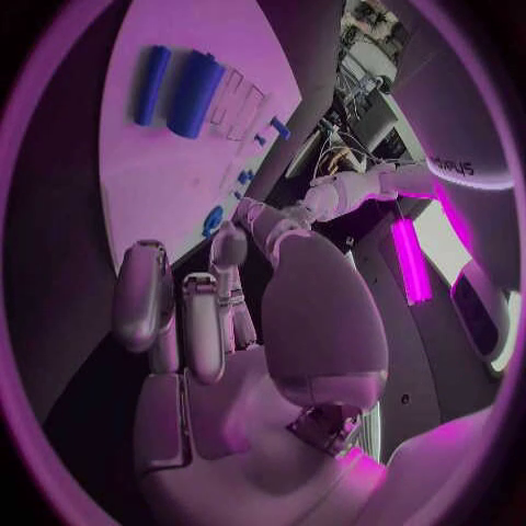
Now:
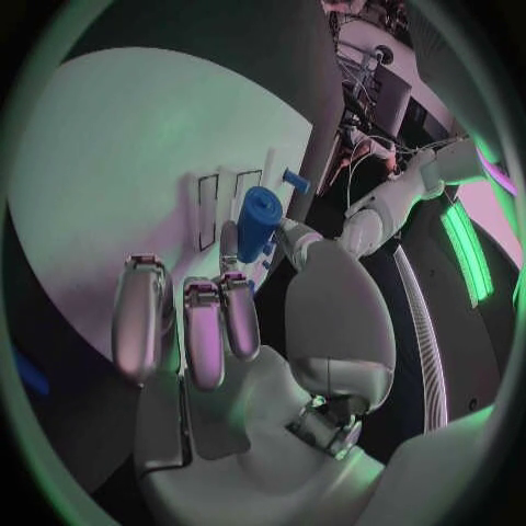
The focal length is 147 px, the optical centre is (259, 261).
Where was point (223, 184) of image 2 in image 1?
[242, 85]
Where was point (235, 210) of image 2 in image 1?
[240, 112]
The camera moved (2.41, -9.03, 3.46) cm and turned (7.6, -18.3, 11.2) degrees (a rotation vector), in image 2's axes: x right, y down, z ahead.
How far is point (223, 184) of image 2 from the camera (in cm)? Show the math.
Match in image 1: (242, 85)
Lens distortion: too large to triangulate
Depth by eye: about 11.2 cm
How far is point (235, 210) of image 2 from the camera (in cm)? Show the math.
Match in image 1: (240, 112)
Lens distortion: too large to triangulate
Depth by eye: about 14.2 cm
